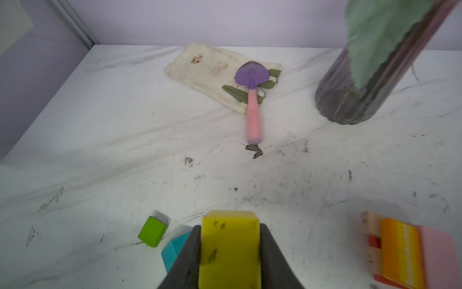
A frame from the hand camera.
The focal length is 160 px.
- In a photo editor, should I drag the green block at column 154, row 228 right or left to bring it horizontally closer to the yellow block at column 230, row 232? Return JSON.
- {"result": "right"}
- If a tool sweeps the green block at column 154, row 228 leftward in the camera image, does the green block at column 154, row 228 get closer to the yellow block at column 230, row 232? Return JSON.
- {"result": "no"}
